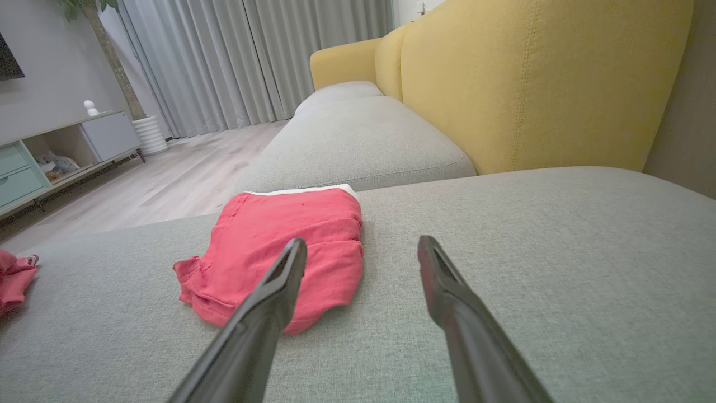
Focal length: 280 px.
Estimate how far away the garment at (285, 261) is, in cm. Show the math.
Actual size ≈ 16.3 cm
Opposite edges: (174, 270), (362, 255)
Size in pixels = √((362 − 174)² + (270 − 255)²) = 189 px
Depth = focal length × actual size / size in pixels = 280 × 16.3 / 189 = 24.1 cm
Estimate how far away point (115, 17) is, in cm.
280.7
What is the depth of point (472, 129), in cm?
62.3
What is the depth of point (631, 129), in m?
0.477
